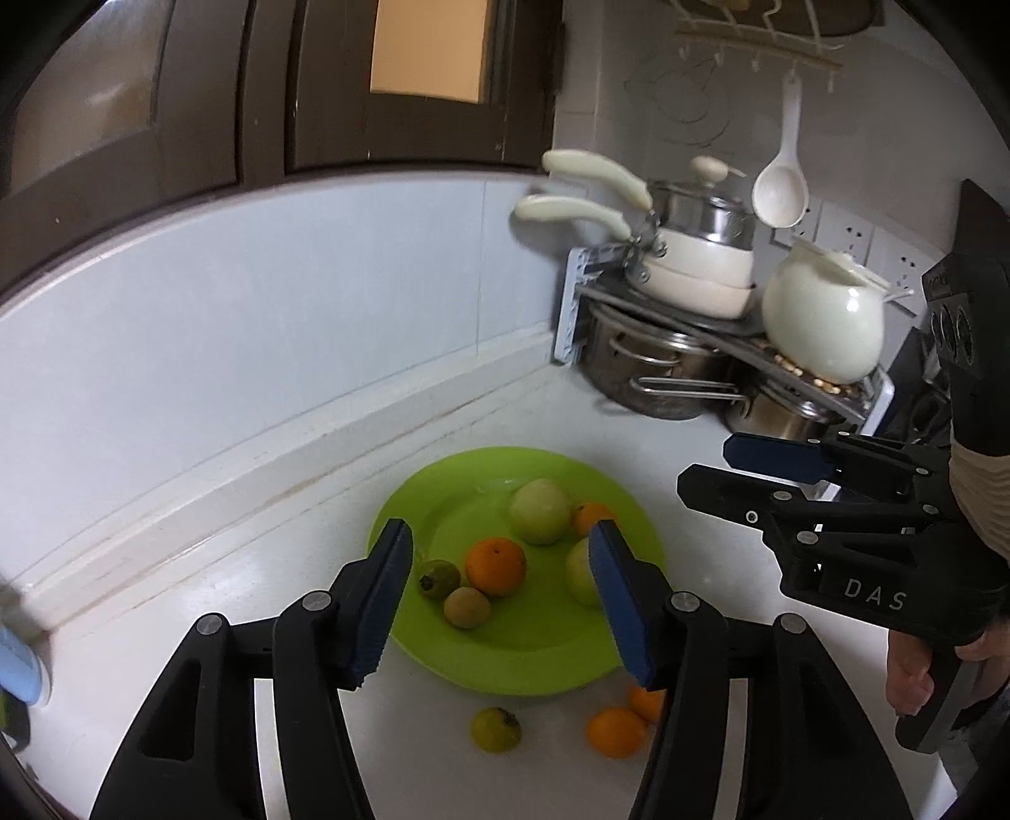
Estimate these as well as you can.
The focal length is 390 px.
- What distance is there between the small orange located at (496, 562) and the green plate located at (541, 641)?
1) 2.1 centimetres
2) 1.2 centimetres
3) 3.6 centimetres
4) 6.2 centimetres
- 4)
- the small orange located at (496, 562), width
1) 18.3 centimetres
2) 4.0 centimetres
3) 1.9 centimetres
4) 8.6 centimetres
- 2)
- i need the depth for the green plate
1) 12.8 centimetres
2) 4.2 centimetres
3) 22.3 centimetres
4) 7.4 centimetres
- 3)
